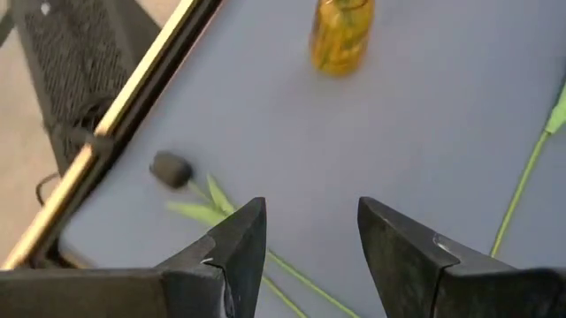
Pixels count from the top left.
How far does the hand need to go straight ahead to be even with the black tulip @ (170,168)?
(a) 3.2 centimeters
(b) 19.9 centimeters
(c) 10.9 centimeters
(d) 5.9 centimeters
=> b
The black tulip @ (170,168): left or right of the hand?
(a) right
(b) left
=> b
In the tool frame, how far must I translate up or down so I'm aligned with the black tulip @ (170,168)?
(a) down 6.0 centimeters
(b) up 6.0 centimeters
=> a
